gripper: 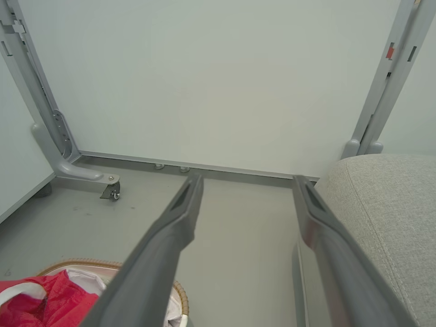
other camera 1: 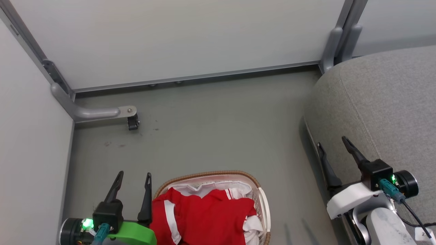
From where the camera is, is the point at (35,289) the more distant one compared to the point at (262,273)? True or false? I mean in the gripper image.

False.

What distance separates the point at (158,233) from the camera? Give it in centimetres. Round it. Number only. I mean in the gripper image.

8

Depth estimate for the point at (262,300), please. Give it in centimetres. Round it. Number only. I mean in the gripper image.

50

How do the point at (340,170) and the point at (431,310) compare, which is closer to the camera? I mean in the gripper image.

point at (431,310)

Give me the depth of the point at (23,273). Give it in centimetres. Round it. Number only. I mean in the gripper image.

57

